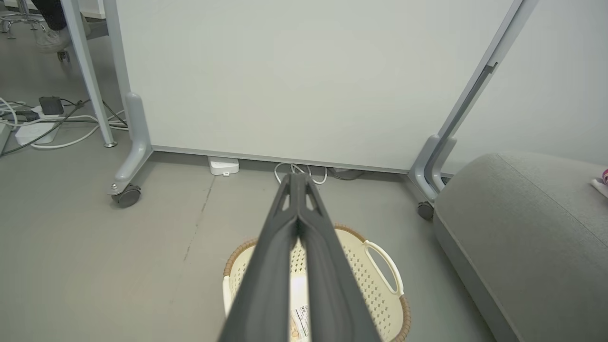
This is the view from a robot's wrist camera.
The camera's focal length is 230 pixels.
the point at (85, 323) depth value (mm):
391
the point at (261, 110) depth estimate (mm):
683
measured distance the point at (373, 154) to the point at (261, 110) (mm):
420
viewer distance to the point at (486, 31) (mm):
609
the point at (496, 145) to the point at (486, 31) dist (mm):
458
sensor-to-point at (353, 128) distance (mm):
754
